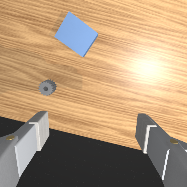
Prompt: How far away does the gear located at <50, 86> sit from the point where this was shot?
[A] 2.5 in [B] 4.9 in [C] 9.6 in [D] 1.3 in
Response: [C]

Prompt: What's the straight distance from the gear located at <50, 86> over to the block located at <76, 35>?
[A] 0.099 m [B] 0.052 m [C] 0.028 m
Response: [A]

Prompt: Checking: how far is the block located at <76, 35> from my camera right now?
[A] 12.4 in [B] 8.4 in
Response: [B]

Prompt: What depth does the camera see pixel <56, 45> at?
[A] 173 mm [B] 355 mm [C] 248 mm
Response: [C]

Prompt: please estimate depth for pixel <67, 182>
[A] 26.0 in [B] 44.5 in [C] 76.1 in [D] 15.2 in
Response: [B]

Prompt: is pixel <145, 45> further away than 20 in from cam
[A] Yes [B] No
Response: [B]

